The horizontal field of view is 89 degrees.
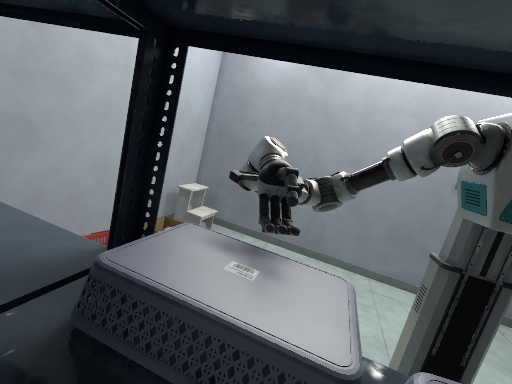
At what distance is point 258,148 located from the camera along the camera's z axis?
61.2 cm

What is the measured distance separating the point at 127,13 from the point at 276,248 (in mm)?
3020

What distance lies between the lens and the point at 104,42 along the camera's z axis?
1.779 meters

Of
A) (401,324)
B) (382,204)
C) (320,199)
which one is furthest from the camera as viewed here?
(382,204)

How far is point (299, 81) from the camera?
3000mm

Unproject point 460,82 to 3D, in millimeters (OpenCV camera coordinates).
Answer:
(237, -127, 304)

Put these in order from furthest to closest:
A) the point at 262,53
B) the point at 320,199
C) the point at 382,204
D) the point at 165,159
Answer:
the point at 382,204 > the point at 320,199 > the point at 165,159 > the point at 262,53

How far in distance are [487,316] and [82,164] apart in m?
2.308

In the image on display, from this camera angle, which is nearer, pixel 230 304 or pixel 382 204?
pixel 230 304

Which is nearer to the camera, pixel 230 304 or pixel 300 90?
pixel 230 304

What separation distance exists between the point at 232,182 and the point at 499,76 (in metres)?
3.129

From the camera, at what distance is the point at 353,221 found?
9.785 feet

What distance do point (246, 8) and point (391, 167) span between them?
591 millimetres

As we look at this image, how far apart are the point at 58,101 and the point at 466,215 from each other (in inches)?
82.50

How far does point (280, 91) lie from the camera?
10.086ft

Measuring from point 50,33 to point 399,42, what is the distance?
6.261 ft

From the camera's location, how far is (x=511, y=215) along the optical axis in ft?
1.996

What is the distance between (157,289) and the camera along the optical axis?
0.874 feet

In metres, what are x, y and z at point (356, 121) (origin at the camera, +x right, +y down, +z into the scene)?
(1.098, -0.770, 2.867)

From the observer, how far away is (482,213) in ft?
2.139

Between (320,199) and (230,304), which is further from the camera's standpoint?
(320,199)

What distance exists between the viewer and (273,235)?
328.0 centimetres

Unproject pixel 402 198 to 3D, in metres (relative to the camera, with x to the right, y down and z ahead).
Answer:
(1.569, 0.070, 2.811)
